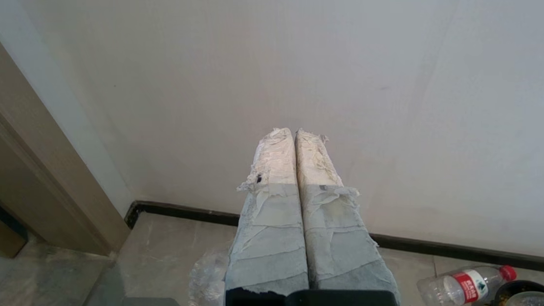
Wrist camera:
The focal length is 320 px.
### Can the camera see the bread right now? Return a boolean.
false

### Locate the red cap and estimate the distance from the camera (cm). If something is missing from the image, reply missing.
(508, 273), 74 cm

